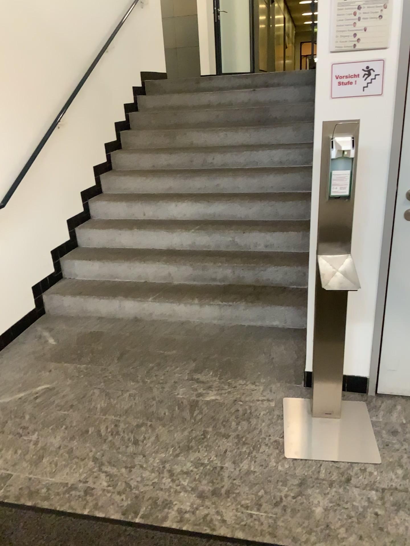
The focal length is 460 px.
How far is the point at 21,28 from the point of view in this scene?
2988mm

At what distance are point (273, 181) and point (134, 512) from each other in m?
2.84

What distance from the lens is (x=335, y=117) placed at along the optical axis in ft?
6.10

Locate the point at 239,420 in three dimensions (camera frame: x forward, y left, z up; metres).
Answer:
(2.17, -0.17, -0.73)

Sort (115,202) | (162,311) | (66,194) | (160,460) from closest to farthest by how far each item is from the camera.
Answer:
(160,460)
(162,311)
(66,194)
(115,202)

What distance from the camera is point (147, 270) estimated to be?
339cm

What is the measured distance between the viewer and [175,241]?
3566mm

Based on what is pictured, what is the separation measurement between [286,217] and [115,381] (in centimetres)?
183

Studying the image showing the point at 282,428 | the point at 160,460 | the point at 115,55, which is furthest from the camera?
the point at 115,55

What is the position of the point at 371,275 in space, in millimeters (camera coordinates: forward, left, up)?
(2084, -766, -37)

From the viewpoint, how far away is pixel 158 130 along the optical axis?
4816 mm

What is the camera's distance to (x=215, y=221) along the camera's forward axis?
367cm

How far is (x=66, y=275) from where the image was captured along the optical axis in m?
3.47

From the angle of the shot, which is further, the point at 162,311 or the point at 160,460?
the point at 162,311

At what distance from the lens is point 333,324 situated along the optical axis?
6.74ft

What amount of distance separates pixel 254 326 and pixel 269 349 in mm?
269

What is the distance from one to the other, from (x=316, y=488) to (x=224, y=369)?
0.90 meters

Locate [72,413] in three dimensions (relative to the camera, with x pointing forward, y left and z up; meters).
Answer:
(2.29, 0.66, -0.74)

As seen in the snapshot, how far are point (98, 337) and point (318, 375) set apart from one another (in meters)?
1.47

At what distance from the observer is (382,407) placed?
2.19m

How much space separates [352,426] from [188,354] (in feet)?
3.39

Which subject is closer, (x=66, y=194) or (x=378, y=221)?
(x=378, y=221)

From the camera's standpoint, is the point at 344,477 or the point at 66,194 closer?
the point at 344,477
